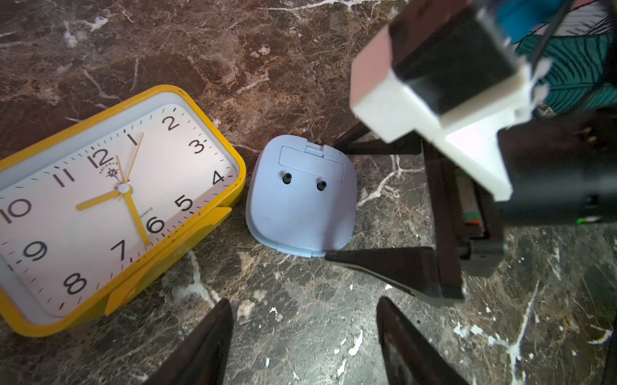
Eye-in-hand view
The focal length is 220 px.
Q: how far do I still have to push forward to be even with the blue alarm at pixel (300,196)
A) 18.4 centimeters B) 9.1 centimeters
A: B) 9.1 centimeters
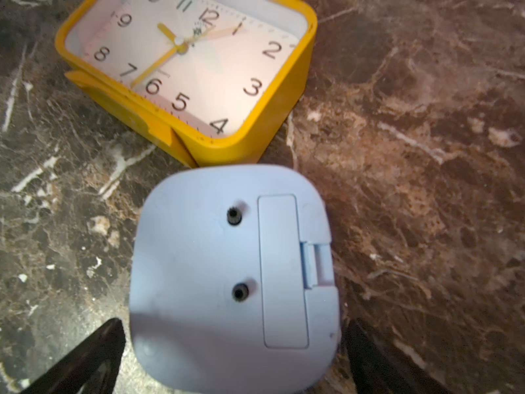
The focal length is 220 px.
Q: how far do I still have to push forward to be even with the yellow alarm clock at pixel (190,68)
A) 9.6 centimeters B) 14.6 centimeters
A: A) 9.6 centimeters
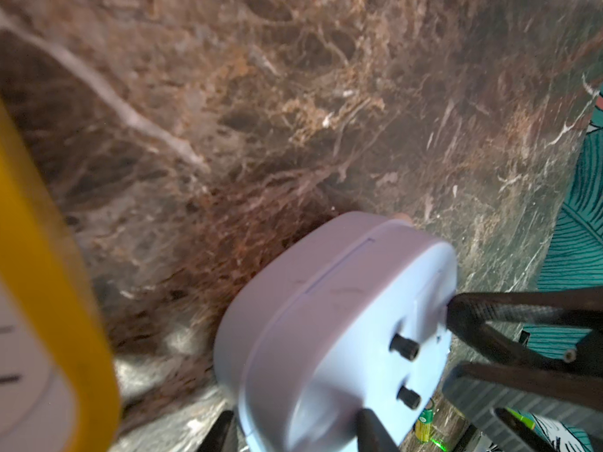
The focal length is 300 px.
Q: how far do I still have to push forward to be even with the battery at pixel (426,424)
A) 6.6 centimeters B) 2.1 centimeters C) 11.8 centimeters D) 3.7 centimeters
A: C) 11.8 centimeters
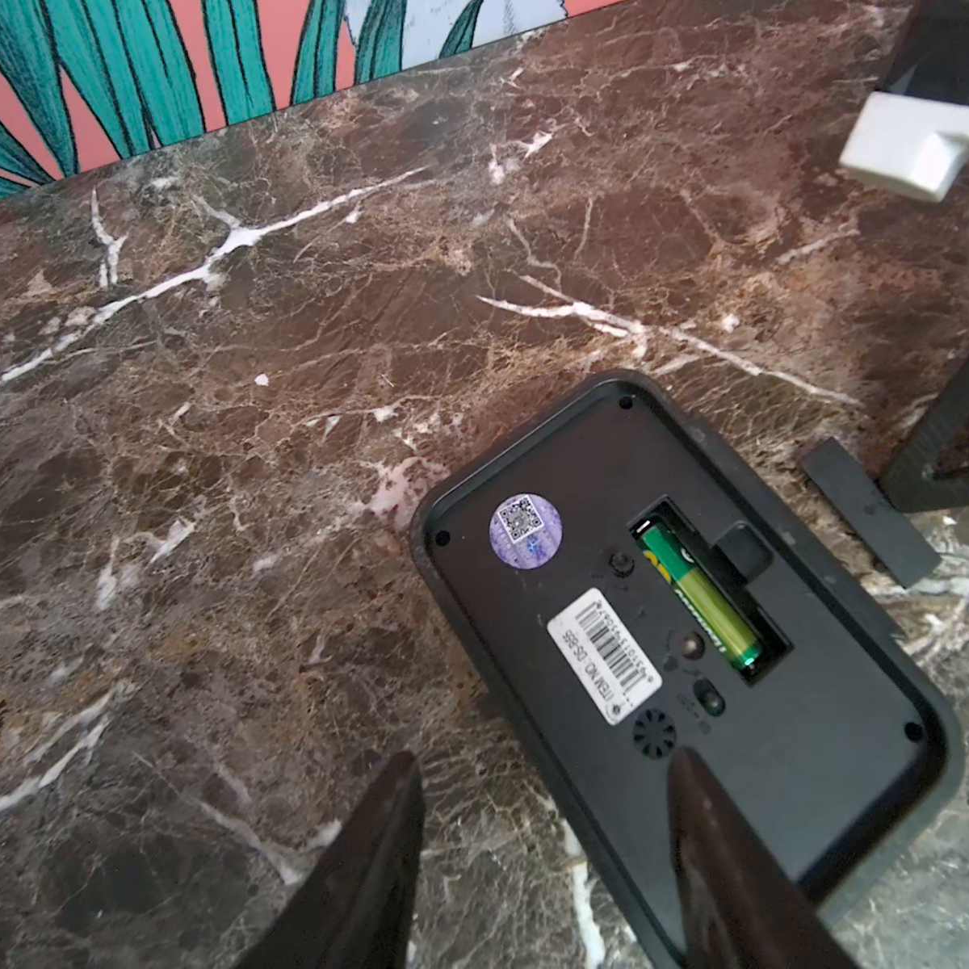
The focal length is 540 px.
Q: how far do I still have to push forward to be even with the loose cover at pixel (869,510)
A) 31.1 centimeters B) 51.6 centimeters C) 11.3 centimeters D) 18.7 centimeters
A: C) 11.3 centimeters
